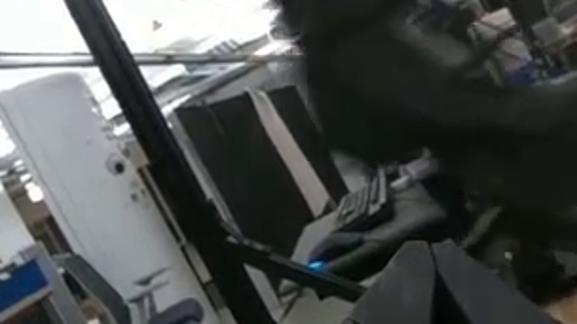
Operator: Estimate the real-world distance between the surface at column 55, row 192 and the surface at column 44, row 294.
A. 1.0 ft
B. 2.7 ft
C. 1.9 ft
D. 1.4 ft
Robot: C
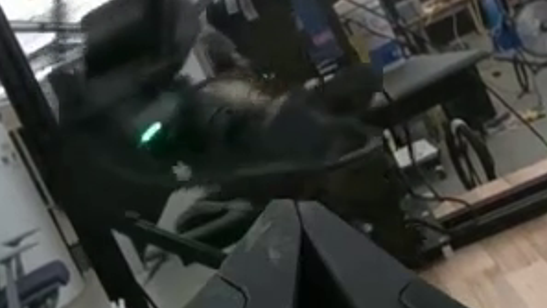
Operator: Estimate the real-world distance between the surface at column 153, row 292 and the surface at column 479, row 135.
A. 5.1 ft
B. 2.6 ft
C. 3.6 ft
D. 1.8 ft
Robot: C
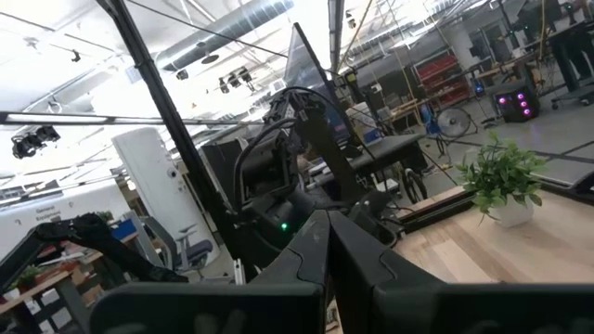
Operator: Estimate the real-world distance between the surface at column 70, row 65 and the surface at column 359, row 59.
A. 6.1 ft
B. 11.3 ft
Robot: B
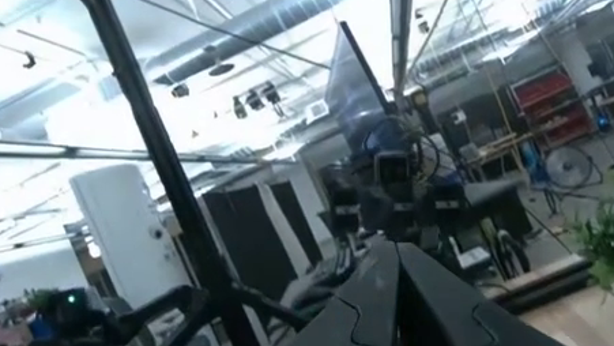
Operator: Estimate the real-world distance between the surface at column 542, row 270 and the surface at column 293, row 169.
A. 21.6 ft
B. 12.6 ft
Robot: B
